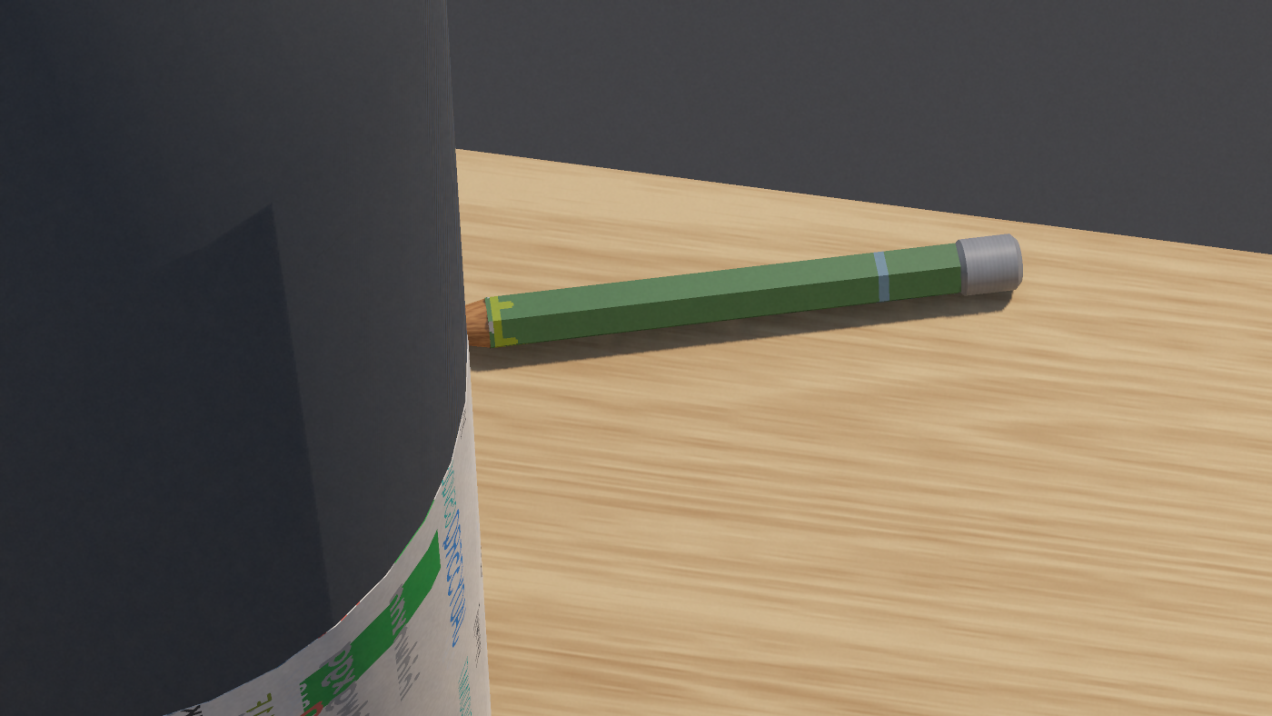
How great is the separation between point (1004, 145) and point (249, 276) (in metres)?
1.169

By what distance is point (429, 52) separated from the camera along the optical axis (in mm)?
292

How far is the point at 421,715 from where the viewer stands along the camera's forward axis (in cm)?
37.7

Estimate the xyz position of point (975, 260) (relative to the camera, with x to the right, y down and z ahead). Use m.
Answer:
(0.056, -0.016, 0.539)

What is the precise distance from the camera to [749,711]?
0.505 metres

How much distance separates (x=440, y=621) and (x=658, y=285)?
175 mm

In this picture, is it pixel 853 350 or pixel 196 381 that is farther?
pixel 853 350

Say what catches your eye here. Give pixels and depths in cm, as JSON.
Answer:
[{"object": "pencil", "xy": [747, 293], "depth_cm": 53.6}]

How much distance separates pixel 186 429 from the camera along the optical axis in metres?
0.291

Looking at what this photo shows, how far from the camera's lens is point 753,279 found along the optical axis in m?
0.537

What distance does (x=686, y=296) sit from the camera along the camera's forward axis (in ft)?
1.755

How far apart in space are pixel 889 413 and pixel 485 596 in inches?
2.90

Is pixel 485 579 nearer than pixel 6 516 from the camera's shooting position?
No

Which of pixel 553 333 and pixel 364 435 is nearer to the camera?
pixel 364 435

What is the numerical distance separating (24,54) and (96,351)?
0.098 feet

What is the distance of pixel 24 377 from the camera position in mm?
275

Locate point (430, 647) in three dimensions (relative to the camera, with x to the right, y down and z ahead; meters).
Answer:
(-0.023, 0.033, 0.368)

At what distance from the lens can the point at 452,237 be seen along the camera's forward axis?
0.325 meters
